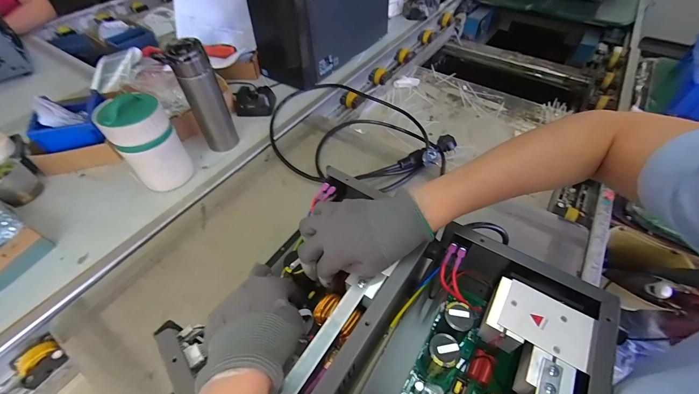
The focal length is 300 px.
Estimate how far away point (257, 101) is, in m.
0.701
